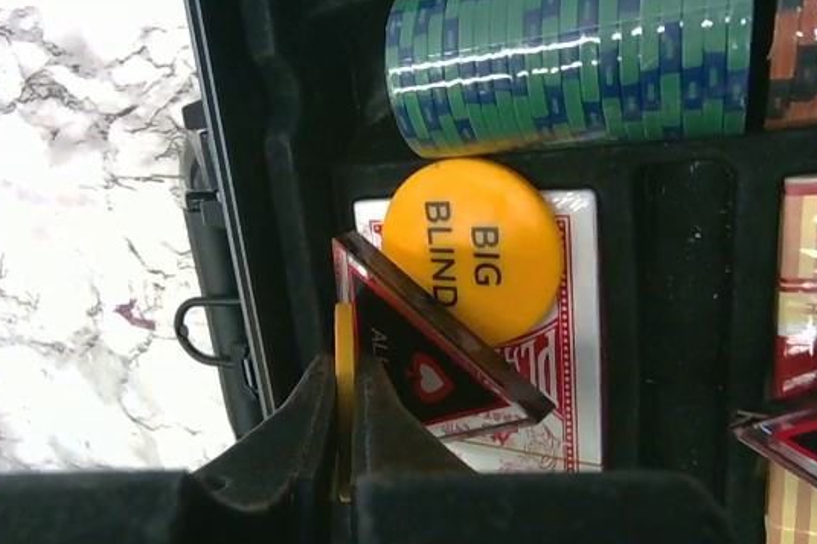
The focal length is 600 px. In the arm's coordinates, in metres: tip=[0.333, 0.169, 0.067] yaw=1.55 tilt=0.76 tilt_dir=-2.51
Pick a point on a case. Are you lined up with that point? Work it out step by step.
Case: at (296, 134)
Where the gripper would land if lowered vertically: (380, 350)
Gap right in the picture ~ -0.024 m
Gap up in the picture ~ 0.057 m
Picture right, in the arm's axes = (cos(yaw), sin(yaw)) = (cos(1.55), sin(1.55)) = (0.021, 1.000)
Picture up, in the arm's axes = (-sin(yaw), cos(yaw)) = (-1.000, 0.021)
Move = gap right * picture right + gap up * picture up = -0.024 * (0.021, 1.000) + 0.057 * (-1.000, 0.021) = (-0.058, -0.023) m
New position = tip + move = (0.333, 0.169) + (-0.058, -0.023) = (0.275, 0.146) m
Distance to move = sqrt((-0.058)**2 + (-0.023)**2) = 0.062 m
Lined up (within 0.02 m)? 0.062 >= 0.02, so no
